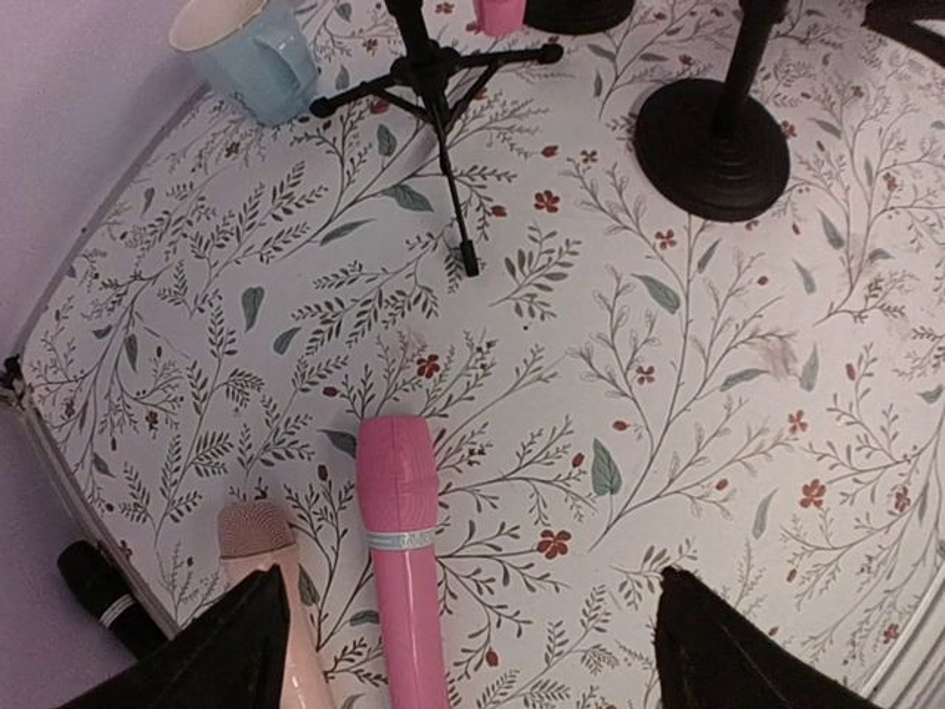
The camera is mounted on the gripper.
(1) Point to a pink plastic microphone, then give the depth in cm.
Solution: <400, 533>, 24.2 cm
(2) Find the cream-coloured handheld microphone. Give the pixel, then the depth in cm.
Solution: <257, 532>, 25.3 cm
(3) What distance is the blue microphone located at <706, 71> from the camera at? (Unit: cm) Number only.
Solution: no blue microphone in this image
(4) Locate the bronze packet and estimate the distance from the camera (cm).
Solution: bronze packet not visible
